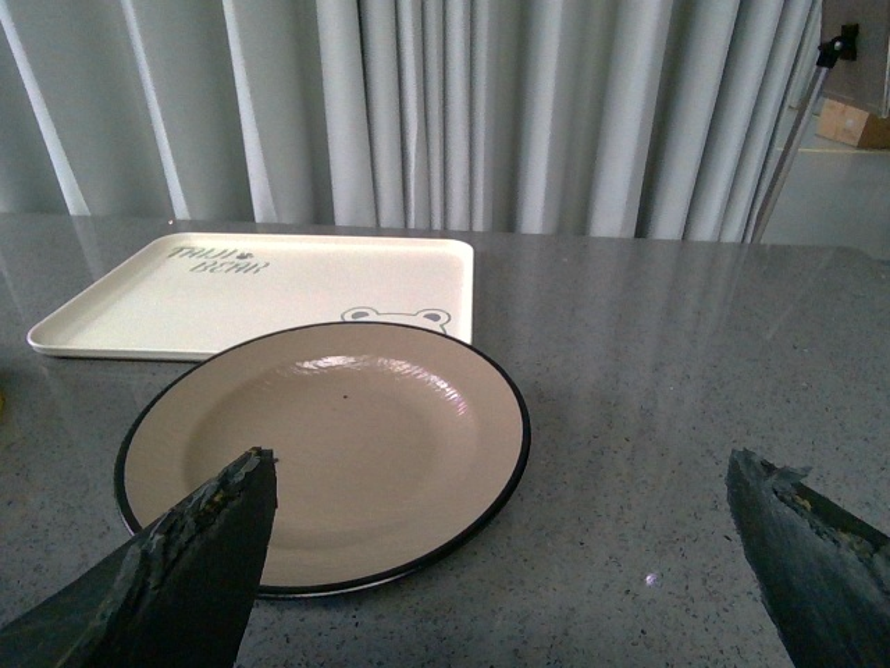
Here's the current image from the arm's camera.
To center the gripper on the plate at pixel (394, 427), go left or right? Left
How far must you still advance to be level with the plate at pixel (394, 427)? 19.3 cm
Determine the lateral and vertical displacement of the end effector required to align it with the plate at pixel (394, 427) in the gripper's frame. Left 4.0 cm and down 14.8 cm
